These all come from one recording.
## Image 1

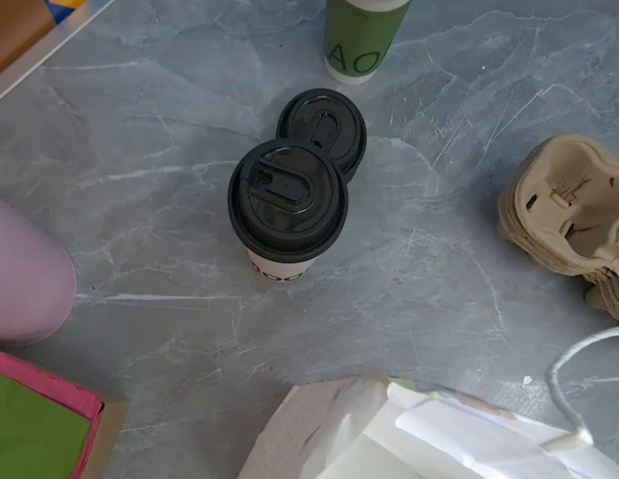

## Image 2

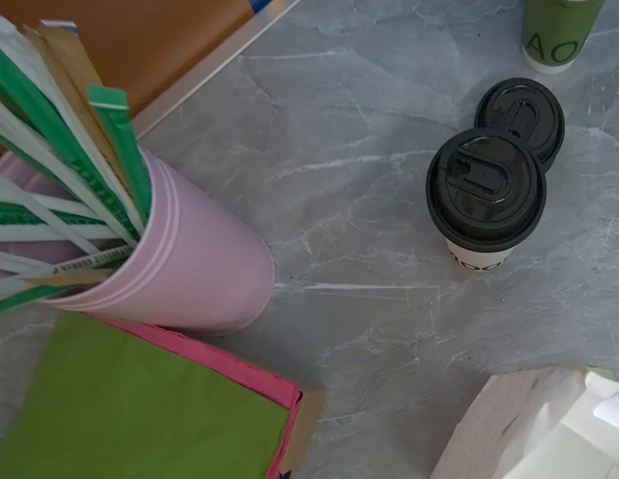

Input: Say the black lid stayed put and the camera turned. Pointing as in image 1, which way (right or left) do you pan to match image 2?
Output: left
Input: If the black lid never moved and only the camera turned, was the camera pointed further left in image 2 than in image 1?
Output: yes
